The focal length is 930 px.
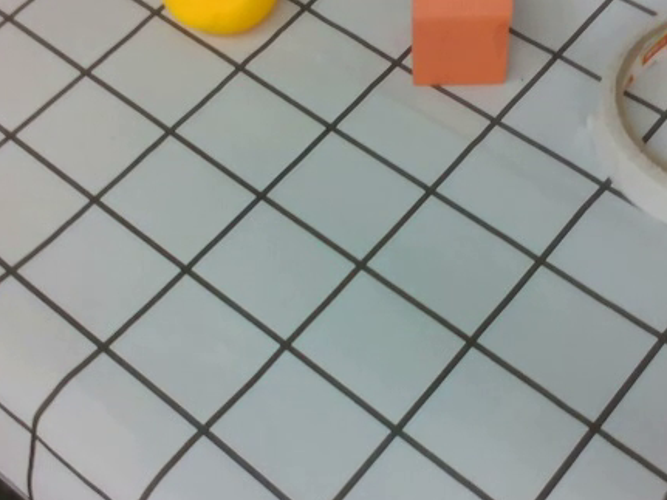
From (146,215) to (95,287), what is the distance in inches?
1.31

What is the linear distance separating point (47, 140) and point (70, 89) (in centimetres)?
2.5

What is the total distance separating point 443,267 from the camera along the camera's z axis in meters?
0.326

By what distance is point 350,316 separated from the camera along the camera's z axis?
31.9 centimetres

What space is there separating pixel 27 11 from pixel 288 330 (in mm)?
189

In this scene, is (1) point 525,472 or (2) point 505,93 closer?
(1) point 525,472

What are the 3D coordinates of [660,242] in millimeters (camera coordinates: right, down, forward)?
(113, -3, 325)

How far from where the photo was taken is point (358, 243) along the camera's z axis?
333 mm

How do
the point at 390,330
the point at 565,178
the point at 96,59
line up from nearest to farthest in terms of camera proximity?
the point at 390,330
the point at 565,178
the point at 96,59

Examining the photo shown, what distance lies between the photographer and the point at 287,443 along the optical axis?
297mm

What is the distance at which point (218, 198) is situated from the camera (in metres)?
0.347

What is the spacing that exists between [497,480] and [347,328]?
7.1 cm

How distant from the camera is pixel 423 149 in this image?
0.353 meters

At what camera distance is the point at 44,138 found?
1.203 feet

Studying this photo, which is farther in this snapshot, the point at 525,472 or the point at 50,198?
the point at 50,198

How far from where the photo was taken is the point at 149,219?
34.5 cm

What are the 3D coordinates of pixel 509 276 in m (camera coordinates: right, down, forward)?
(0.061, 0.009, 0.323)

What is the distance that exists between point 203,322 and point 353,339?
0.172ft

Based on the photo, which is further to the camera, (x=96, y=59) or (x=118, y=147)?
(x=96, y=59)

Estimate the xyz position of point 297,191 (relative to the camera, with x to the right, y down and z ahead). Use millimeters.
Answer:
(-13, -22, 347)

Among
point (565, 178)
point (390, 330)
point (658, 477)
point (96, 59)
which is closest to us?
point (658, 477)

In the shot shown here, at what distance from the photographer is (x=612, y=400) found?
0.298 meters

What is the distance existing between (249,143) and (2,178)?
94 mm
